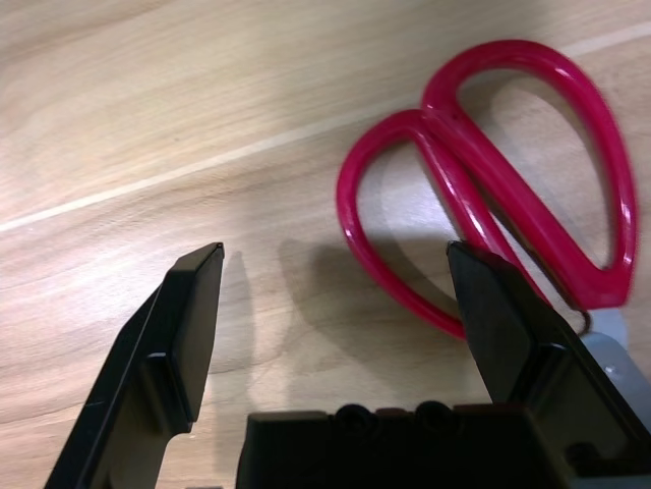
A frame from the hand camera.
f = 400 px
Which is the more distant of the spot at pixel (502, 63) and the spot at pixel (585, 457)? The spot at pixel (502, 63) is the farther one.
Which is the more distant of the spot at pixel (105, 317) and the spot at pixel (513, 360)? The spot at pixel (105, 317) is the farther one.
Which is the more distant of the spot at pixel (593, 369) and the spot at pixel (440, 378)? The spot at pixel (440, 378) is the farther one.
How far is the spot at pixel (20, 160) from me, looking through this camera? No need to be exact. Around 180 mm.
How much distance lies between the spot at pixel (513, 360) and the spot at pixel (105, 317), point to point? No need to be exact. Estimated: 159 mm.
